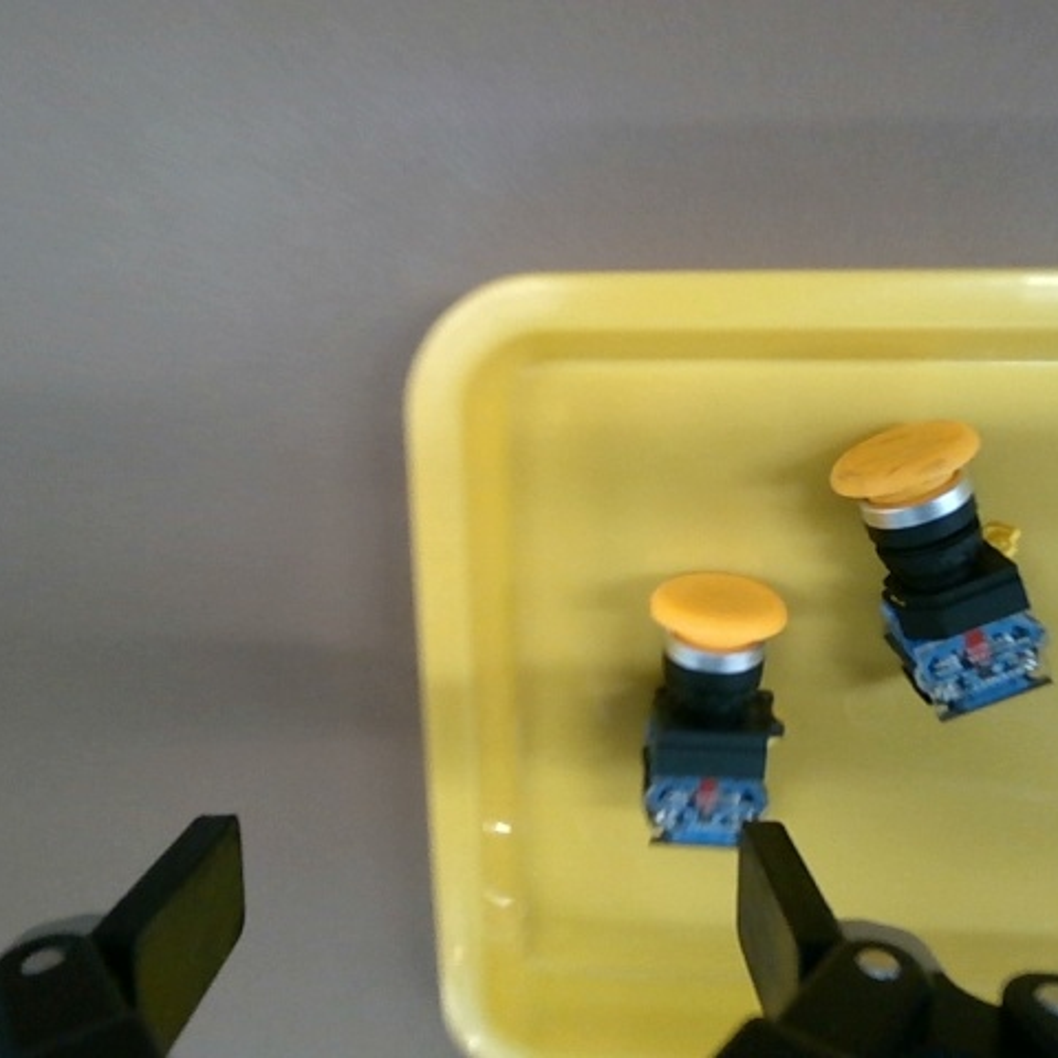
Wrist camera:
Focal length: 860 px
Can you estimate how wide the yellow button seen at [715, 611] actually is?
A) 7 centimeters B) 4 centimeters
B
